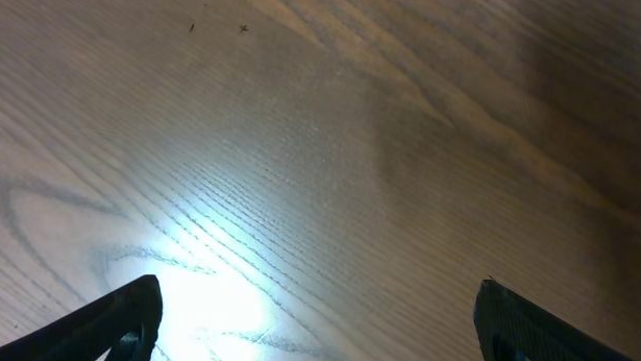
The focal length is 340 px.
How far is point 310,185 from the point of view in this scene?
24.0 cm

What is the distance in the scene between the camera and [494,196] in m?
0.232

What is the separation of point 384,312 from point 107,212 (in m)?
0.217

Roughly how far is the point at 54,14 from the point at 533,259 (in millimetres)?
388

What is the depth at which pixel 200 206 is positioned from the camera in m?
0.246

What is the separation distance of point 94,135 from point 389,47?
225 millimetres

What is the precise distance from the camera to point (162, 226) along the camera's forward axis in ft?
0.818

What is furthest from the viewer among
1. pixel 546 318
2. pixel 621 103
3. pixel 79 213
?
pixel 79 213

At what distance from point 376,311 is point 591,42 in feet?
0.760

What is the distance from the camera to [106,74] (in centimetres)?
24.8

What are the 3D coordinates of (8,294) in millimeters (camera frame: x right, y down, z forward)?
(-244, 89, 261)

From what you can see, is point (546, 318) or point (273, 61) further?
point (273, 61)

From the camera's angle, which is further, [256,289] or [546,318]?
[256,289]

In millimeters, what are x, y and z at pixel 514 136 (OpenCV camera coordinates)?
(132, -30, 229)

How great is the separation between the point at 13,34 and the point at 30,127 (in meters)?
0.070

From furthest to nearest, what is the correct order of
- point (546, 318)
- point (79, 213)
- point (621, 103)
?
point (79, 213) > point (621, 103) > point (546, 318)

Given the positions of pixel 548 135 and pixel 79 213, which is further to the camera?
pixel 79 213

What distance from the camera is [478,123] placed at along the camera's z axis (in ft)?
0.756

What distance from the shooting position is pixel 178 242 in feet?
0.817

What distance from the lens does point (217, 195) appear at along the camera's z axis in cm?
24.5

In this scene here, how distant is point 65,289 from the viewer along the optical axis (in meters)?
0.257

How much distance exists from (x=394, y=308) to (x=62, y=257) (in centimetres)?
25.4

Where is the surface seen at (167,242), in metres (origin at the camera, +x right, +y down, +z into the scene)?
(-0.114, 0.046, 0.249)
